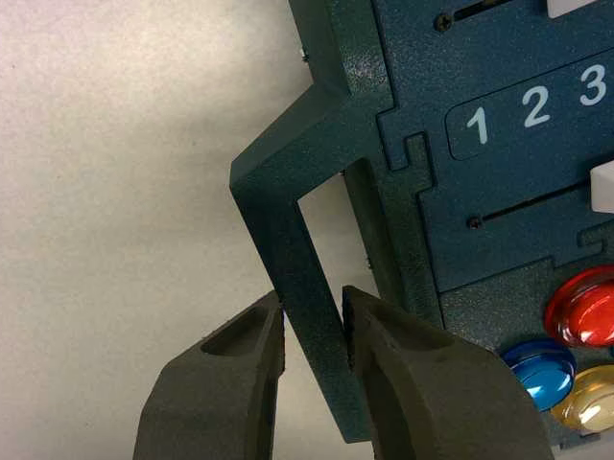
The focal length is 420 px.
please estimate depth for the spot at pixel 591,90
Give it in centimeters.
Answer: 11.2 centimeters
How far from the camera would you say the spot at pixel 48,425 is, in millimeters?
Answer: 259 millimeters
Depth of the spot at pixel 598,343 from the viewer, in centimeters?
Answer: 14.4 centimeters
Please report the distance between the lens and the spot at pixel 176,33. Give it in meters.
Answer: 0.174 meters
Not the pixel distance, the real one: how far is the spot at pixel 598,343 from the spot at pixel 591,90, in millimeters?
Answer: 85 millimeters
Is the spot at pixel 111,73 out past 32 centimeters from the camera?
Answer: no
